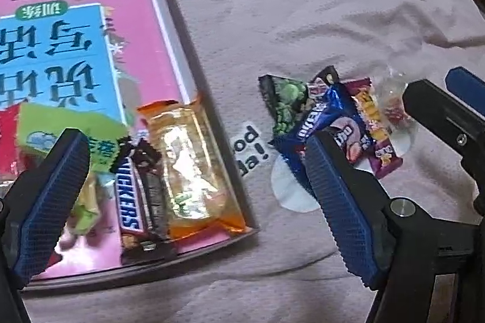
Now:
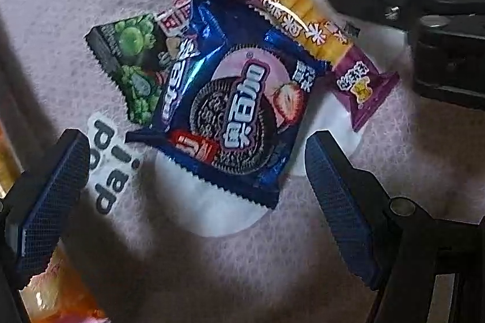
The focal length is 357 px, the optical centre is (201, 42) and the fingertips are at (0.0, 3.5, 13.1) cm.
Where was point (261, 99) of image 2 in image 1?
[344, 145]
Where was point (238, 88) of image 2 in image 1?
[337, 135]
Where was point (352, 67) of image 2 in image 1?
[385, 147]
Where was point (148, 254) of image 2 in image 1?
[259, 208]
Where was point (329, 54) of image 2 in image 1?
[377, 137]
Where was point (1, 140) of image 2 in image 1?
[204, 114]
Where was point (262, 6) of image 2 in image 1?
[355, 101]
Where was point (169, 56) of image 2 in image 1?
[305, 107]
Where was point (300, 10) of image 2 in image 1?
[370, 111]
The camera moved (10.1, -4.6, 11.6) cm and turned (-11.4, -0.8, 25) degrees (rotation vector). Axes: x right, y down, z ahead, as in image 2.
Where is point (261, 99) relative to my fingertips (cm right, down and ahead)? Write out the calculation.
Match in image 1: (344, 145)
Lens distortion: too large to triangulate
Depth by eye ≈ 13.6 cm
Right of the camera = (x − centre x) × depth ÷ focal length = (261 − 201) × 13.6 ÷ 357 = 2.3 cm
Down from the camera = (y − centre y) × depth ÷ focal length = (99 − 42) × 13.6 ÷ 357 = 2.2 cm
From the fingertips = (right, down, depth) − fingertips = (2.3, 2.2, 13.6) − (0.0, 3.5, 13.1) = (2.3, -1.3, 0.5) cm
Between the fingers? maybe
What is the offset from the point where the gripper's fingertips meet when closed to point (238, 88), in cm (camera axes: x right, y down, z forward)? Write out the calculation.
Match in image 1: (337, 135)
Lens distortion: too large to triangulate
Depth by eye ≈ 13.4 cm
Right of the camera = (x − centre x) × depth ÷ focal length = (238 − 201) × 13.4 ÷ 357 = 1.4 cm
Down from the camera = (y − centre y) × depth ÷ focal length = (88 − 42) × 13.4 ÷ 357 = 1.7 cm
From the fingertips = (right, down, depth) − fingertips = (1.4, 1.7, 13.4) − (0.0, 3.5, 13.1) = (1.4, -1.8, 0.3) cm
Between the fingers? maybe
